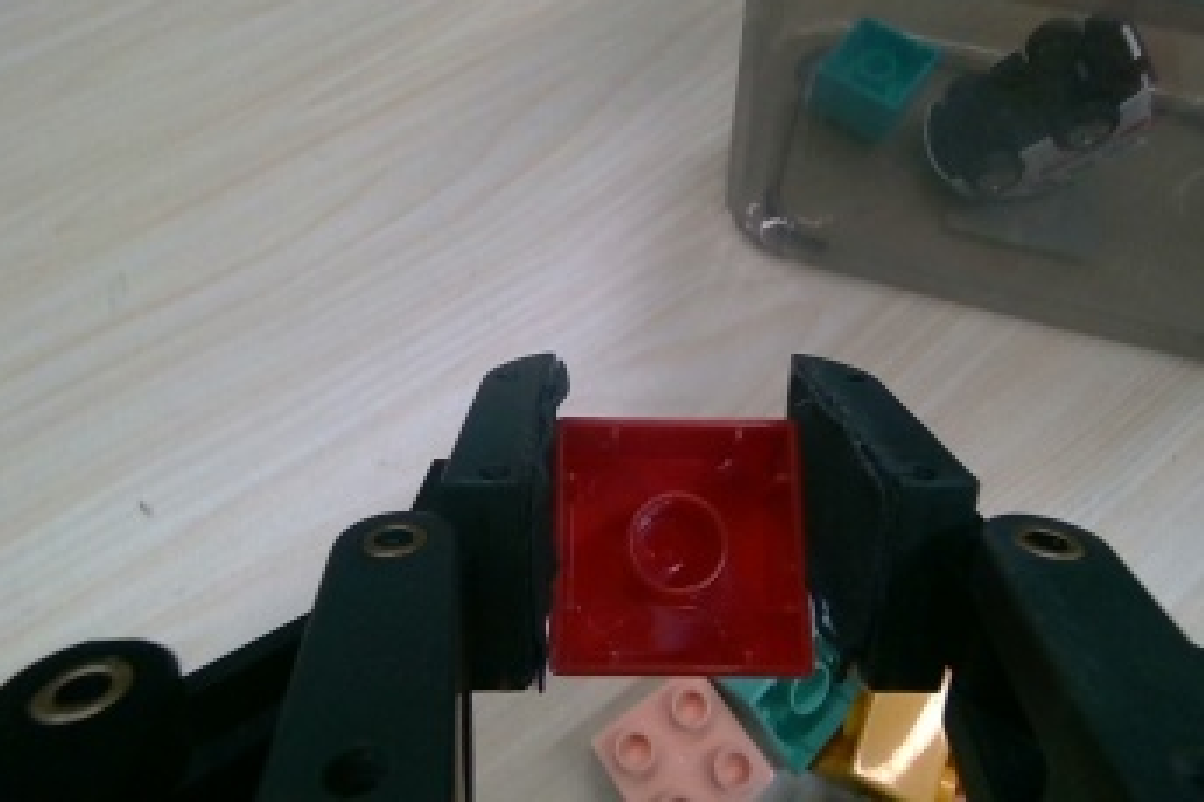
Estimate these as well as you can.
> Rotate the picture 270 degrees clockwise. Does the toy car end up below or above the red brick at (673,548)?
above
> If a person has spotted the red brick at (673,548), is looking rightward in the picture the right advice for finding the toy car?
yes
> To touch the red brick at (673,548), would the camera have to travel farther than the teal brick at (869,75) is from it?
no
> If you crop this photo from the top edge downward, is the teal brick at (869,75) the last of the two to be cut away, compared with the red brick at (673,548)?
no
